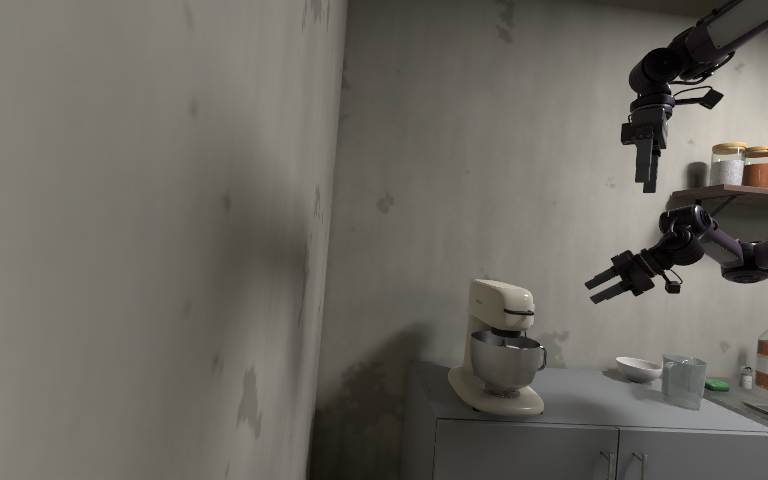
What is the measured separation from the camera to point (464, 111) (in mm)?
1499

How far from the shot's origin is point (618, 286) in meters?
0.890

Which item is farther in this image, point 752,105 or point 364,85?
point 752,105

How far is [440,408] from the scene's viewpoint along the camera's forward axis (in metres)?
1.054

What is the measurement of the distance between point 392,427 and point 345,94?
131.3 centimetres

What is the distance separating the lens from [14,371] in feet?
0.345

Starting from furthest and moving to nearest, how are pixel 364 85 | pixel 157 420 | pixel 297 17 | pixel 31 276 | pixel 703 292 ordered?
pixel 703 292 → pixel 364 85 → pixel 297 17 → pixel 157 420 → pixel 31 276

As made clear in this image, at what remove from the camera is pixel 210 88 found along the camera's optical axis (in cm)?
22.3

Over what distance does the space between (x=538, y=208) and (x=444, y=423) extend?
0.941 meters

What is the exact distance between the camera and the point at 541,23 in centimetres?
152.6

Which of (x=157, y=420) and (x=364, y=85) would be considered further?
(x=364, y=85)

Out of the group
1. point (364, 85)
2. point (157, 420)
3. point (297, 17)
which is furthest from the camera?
point (364, 85)

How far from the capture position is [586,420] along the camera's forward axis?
105.2cm

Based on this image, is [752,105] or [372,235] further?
[752,105]

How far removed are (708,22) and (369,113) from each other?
1.038 m

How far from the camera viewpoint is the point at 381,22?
147.1 centimetres

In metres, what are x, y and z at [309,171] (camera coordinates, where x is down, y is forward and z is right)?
(-0.129, 0.709, -0.141)

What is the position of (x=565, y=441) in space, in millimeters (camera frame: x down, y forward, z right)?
(539, 1004, 485)

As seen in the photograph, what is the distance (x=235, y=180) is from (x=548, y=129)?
152.5cm

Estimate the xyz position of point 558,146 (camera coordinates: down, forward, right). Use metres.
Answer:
(-0.381, 1.531, 0.711)

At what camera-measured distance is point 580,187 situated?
153.9 cm

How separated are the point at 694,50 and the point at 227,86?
0.809 meters

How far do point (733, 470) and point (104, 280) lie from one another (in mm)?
1540
